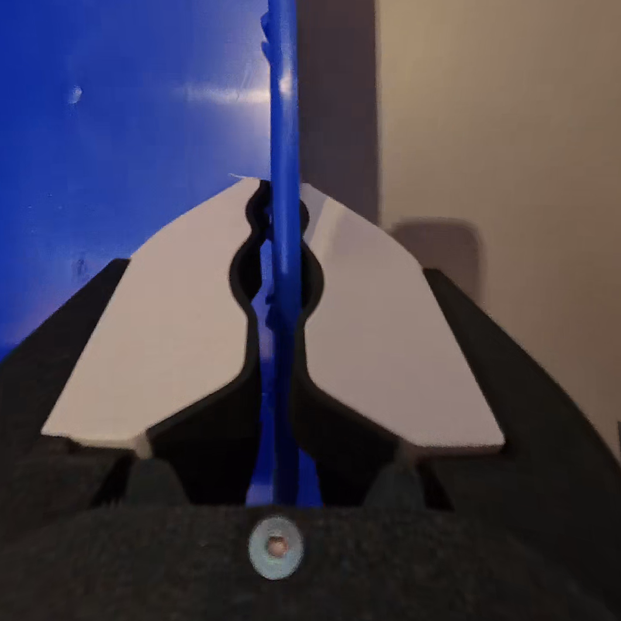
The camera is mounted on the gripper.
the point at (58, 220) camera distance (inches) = 7.6
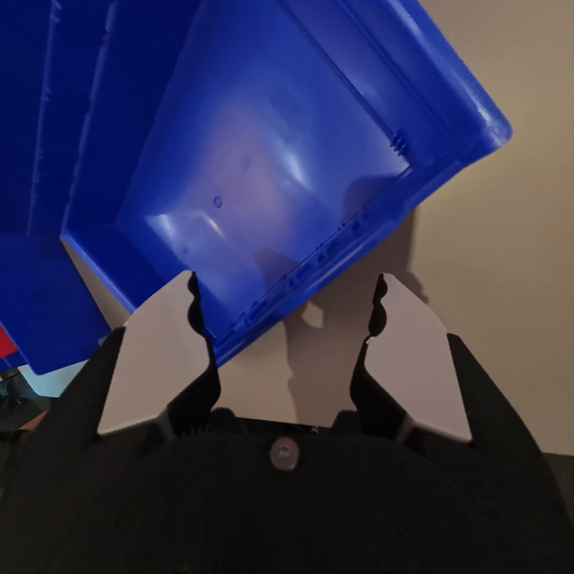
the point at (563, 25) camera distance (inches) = 4.5
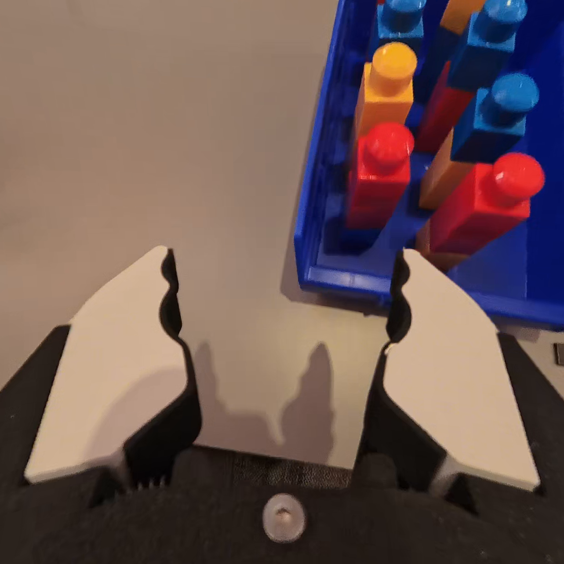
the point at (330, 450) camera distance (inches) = 11.1
